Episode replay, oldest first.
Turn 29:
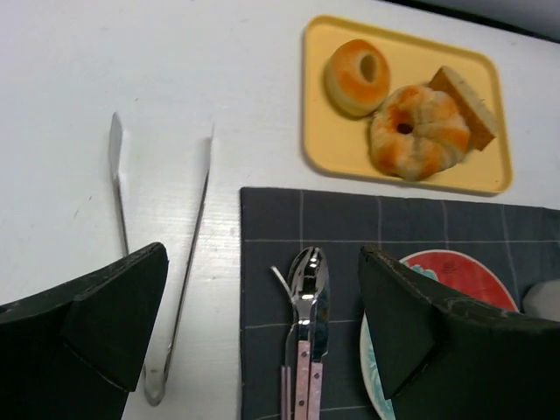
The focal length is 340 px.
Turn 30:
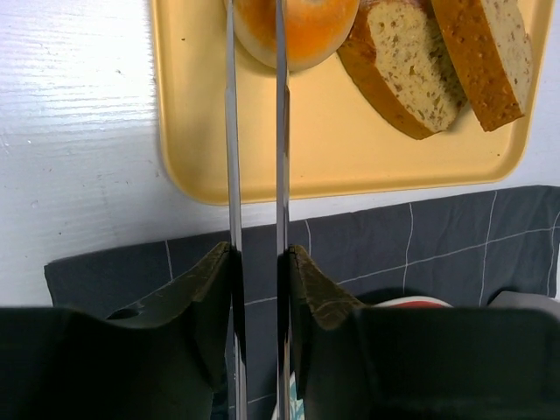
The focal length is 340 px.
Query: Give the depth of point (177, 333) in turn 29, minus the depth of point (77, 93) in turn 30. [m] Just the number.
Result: 0.143
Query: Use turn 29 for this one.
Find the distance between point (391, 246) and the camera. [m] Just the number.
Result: 0.408
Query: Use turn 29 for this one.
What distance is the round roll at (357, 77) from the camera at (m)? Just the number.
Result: 0.407
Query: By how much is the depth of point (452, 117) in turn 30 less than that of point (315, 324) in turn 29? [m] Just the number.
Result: 0.110
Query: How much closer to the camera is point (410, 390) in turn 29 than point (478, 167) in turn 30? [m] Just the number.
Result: 0.211
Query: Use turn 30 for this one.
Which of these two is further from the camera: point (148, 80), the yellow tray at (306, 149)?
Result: yellow tray at (306, 149)
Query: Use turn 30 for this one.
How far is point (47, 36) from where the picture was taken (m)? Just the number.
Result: 0.174
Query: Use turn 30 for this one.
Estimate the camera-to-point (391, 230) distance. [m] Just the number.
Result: 0.282
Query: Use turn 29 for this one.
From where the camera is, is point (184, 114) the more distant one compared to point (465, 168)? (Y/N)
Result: N
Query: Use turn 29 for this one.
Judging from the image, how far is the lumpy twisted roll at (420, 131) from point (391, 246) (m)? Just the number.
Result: 0.138
